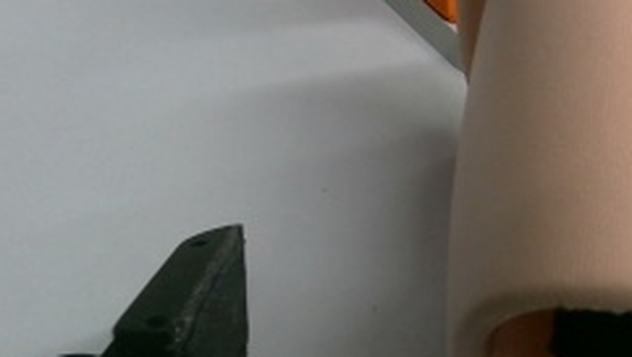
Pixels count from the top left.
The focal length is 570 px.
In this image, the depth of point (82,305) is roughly 4.9 in.
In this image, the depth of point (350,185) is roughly 6.7 in.
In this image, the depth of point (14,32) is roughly 7.3 in.
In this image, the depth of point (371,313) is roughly 5.4 in.
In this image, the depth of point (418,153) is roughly 7.4 in.
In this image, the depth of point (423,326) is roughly 5.4 in.
